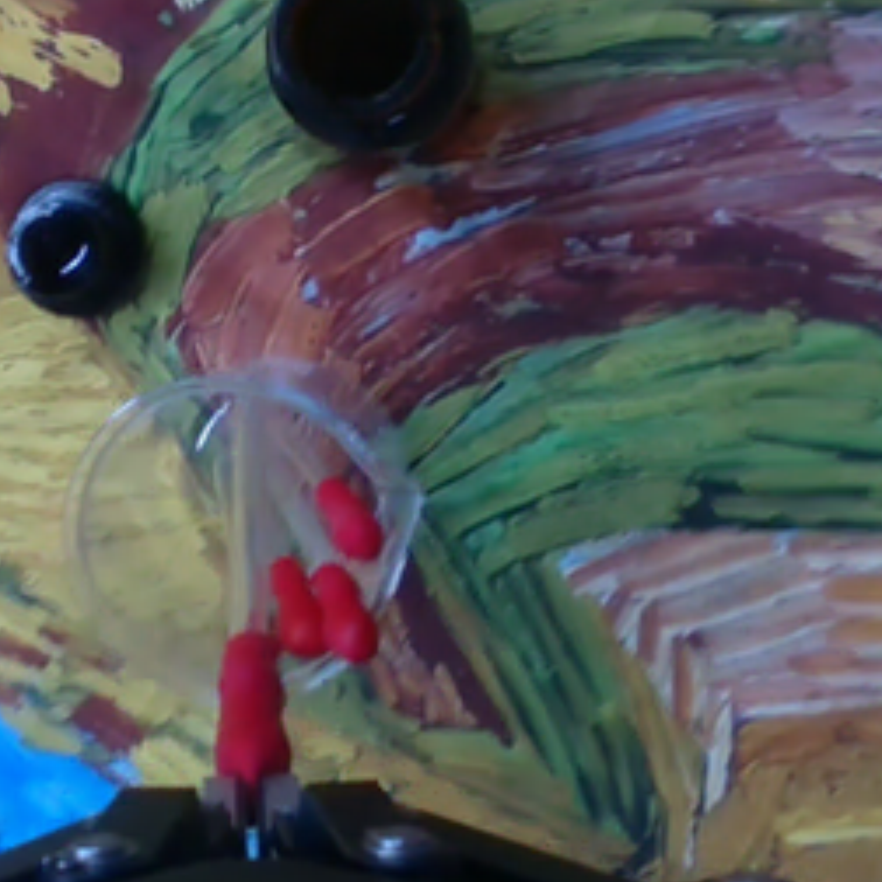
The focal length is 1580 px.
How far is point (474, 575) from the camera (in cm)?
50.1
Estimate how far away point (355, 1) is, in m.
0.395
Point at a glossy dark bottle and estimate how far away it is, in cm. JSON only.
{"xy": [372, 47], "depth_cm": 39.6}
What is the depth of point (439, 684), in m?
0.506
